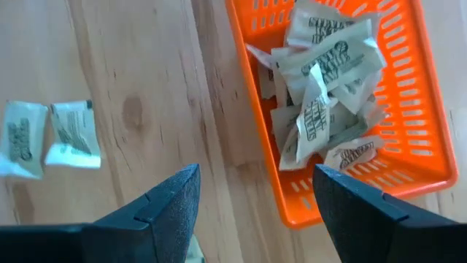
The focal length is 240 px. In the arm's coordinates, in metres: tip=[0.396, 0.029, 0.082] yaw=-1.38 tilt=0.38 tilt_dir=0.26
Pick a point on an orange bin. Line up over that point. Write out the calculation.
Orange bin: pixel (408, 156)
Where the gripper would land: (252, 156)
Error right in the image ≈ 0.113 m
Error up in the image ≈ 0.003 m
Image right, in the arm's axes = (cos(yaw), sin(yaw)) = (cos(-1.38), sin(-1.38)) = (0.190, -0.982)
Image up, in the arm's axes = (-sin(yaw), cos(yaw)) = (0.982, 0.190)
Move = error right × image right + error up × image up = 0.113 × (0.190, -0.982) + 0.003 × (0.982, 0.190) = (0.024, -0.110) m
Target = tip + move = (0.396, 0.029) + (0.024, -0.110) = (0.420, -0.081) m
Length of the move = √(0.024² + (-0.110)²) = 0.113 m
Lined up before the move (within 0.02 m)? 0.113 ≥ 0.02, so no
